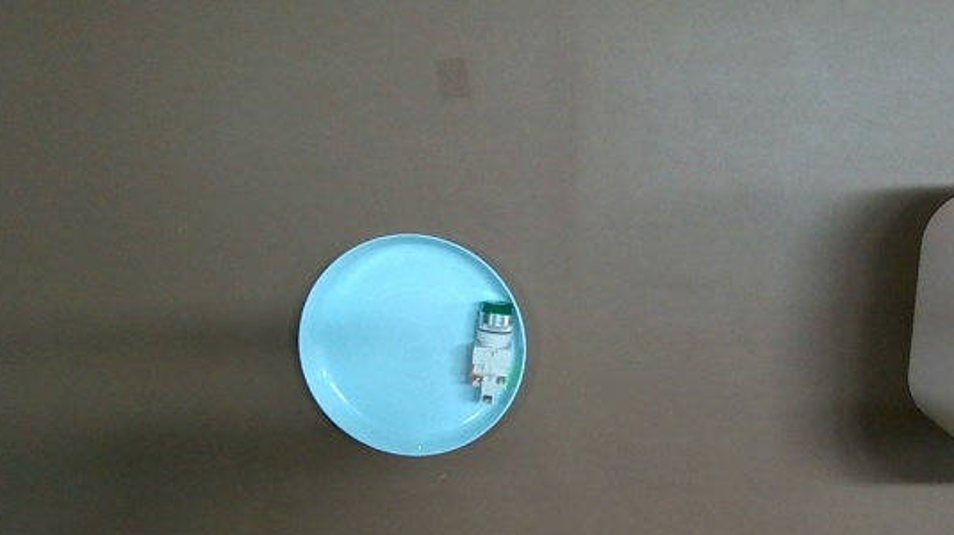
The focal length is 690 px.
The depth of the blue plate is 57.6 cm.
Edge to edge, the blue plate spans 18.5 cm.
